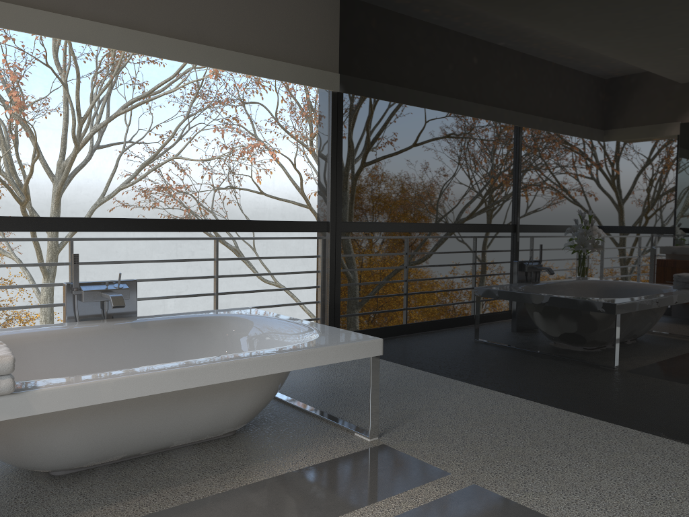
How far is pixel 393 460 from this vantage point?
2713 mm

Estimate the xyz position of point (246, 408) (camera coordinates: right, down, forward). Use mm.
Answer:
(-466, 744, 2838)

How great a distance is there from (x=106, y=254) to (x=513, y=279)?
3614mm

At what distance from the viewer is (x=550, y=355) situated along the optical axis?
11.6ft

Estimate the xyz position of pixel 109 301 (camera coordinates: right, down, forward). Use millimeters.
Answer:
(-1364, 286, 3460)

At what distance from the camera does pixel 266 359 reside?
2539 mm

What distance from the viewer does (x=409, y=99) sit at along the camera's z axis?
4421 millimetres

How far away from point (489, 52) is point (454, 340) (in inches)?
75.8

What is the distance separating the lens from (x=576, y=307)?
11.2 feet

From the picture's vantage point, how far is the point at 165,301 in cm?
572

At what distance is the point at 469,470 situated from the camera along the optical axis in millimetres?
2607

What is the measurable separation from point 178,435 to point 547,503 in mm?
1584

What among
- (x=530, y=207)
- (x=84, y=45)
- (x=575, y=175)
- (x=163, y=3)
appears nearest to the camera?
(x=575, y=175)

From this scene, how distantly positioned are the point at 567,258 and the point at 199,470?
229 centimetres

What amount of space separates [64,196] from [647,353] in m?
4.68

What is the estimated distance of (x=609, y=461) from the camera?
2736 millimetres

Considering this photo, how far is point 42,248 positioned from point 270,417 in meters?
3.01

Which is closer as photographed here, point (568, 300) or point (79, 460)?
point (79, 460)

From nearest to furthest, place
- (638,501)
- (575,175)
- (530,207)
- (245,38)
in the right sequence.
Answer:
(638,501) < (575,175) < (530,207) < (245,38)

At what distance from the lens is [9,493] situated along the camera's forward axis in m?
2.33

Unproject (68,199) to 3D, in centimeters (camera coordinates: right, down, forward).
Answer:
(-245, -47, 531)

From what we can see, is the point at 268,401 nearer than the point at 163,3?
Yes

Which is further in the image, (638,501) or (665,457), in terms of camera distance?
(665,457)
